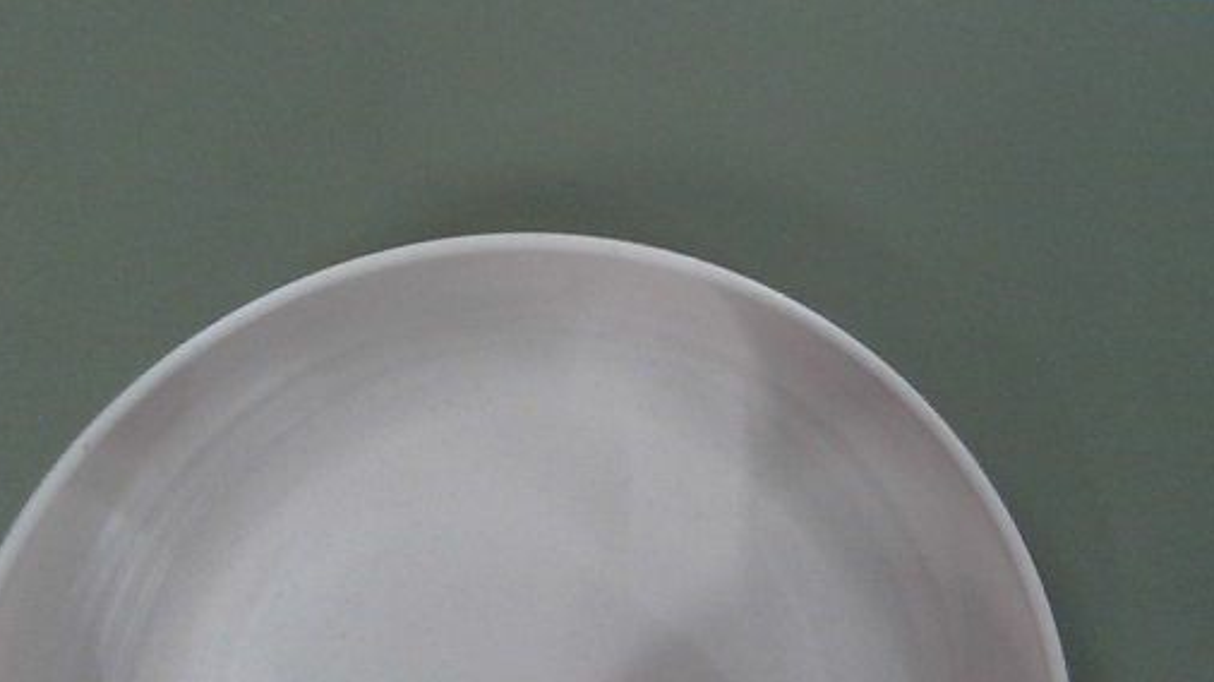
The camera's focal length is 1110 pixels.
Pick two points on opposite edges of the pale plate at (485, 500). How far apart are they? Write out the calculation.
Physical span: about 18.0 cm
Opposite edges: (10, 536), (1018, 536)
Span in the image = 1018 - 10 = 1008 px
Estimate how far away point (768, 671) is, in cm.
22.4
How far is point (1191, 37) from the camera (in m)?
0.240
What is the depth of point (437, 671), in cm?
22.0
